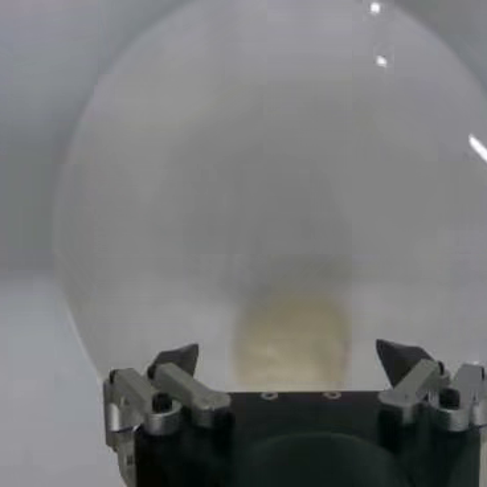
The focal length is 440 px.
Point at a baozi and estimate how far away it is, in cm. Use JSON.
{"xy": [294, 340], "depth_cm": 30.0}
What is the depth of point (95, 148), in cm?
24.8
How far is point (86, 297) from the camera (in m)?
0.256
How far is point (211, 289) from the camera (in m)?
0.283
